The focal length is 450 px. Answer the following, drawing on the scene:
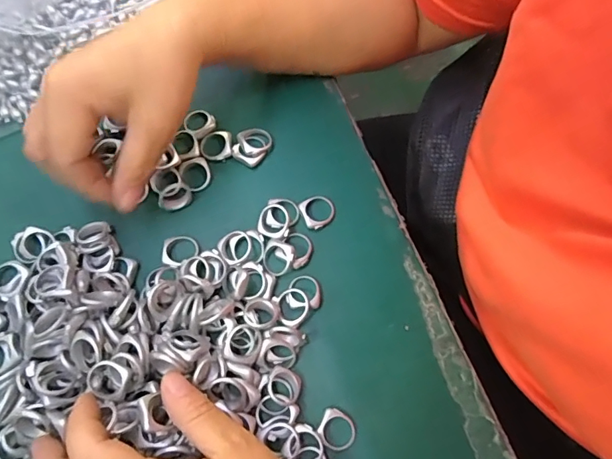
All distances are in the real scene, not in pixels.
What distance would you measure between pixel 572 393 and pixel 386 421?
0.099 meters

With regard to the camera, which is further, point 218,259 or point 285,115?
point 285,115

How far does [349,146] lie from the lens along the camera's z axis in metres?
0.320

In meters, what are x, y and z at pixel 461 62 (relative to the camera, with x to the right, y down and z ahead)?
(0.133, -0.143, 0.384)

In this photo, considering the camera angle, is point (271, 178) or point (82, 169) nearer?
point (82, 169)

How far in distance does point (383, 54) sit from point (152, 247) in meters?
0.211

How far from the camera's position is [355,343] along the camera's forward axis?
276mm

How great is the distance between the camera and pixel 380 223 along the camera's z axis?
29.8cm

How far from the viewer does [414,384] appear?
265 mm

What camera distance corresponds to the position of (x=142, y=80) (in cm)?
24.0

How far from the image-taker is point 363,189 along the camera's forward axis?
306 millimetres

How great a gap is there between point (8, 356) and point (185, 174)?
0.504 feet

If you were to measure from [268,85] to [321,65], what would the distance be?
4.8 cm

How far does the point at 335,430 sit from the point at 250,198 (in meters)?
0.153

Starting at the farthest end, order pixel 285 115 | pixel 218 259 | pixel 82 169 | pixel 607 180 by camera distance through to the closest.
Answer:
pixel 285 115, pixel 218 259, pixel 82 169, pixel 607 180

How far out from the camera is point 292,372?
26.5cm

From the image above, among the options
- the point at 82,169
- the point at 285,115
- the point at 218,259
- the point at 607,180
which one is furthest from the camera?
the point at 285,115

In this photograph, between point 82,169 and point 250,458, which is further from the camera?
point 82,169

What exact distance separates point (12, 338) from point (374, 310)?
22.1cm

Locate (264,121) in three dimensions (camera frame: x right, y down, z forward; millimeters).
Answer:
(-30, -77, 323)

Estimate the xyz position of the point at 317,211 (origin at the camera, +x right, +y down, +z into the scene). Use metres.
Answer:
(0.007, -0.012, 0.300)

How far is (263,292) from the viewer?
280mm

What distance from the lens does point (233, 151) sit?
31.5 centimetres
